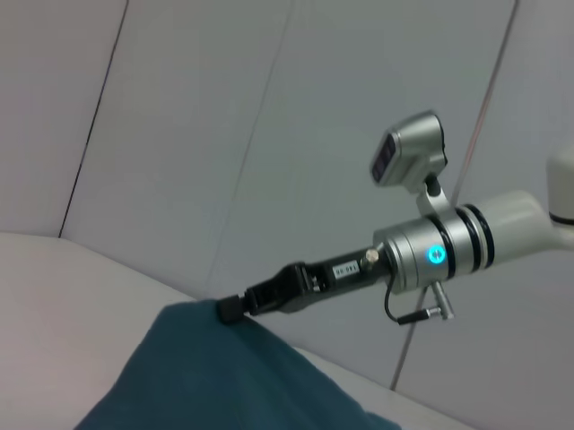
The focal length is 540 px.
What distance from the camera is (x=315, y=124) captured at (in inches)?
38.20

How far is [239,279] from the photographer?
3.305 feet

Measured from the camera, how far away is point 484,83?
84.0 centimetres

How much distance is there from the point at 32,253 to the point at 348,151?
597mm

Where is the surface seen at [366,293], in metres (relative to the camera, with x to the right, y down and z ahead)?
(0.138, 0.121, 0.890)

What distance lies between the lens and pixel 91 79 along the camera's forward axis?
3.834ft

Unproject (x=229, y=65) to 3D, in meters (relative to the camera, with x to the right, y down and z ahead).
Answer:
(-0.102, -0.300, 1.072)

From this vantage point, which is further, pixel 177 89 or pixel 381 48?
pixel 177 89

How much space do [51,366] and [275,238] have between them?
494 millimetres

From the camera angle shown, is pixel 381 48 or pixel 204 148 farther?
pixel 204 148

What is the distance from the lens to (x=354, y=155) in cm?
92.7

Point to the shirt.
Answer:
(225, 386)

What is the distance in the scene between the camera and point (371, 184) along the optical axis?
90.6 cm

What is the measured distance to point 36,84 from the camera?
1.06m

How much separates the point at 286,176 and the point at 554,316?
48.0cm

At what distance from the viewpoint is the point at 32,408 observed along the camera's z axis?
1.515 ft

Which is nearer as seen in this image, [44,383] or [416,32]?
[44,383]

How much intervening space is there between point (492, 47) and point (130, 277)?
29.31 inches
